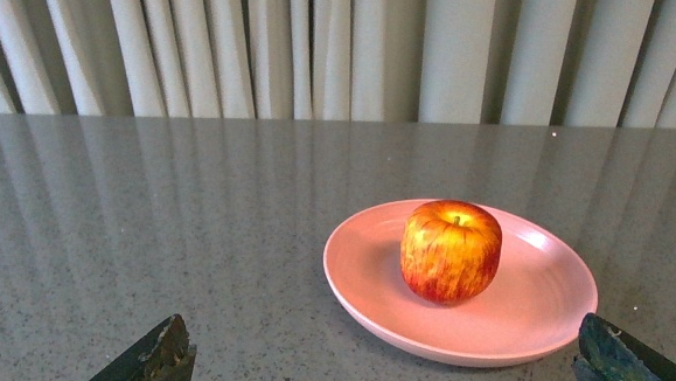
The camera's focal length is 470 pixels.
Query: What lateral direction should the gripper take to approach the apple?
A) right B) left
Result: A) right
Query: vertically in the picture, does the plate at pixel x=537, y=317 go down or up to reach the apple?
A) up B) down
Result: A) up
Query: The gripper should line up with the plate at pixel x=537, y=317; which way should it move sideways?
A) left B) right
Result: B) right
